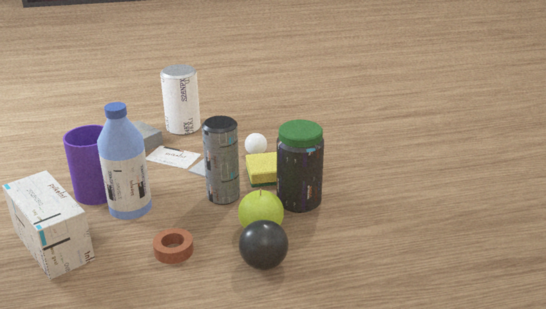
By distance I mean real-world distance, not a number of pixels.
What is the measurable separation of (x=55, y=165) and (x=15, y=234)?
191mm

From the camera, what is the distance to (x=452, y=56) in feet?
4.784

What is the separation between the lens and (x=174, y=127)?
1.083m

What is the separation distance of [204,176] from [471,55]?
854 mm

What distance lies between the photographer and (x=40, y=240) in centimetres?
71.6

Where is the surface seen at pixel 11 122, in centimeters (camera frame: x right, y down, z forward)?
(-52.3, -6.4, 114.2)

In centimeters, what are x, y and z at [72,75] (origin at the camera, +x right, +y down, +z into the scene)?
(-47.5, -18.7, 135.4)

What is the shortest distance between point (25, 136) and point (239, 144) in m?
0.411

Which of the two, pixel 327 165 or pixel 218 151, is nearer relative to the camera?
pixel 218 151

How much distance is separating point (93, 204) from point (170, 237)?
6.62 inches

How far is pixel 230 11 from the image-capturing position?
180.4cm

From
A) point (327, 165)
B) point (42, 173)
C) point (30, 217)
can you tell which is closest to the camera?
point (30, 217)

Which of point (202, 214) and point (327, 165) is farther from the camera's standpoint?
point (327, 165)

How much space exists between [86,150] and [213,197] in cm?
20.2

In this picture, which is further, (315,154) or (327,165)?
(327,165)

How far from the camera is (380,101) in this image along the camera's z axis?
122.5 centimetres

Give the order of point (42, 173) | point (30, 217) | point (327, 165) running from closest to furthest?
point (30, 217) < point (42, 173) < point (327, 165)

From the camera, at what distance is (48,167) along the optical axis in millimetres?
995

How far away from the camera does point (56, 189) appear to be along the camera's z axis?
78.7cm

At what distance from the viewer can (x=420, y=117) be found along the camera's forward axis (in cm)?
115.8

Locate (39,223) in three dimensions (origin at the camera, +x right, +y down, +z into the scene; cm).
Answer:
(-29.4, 8.7, 72.0)

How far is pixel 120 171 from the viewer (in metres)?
0.819

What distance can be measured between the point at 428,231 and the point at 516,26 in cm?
107.7
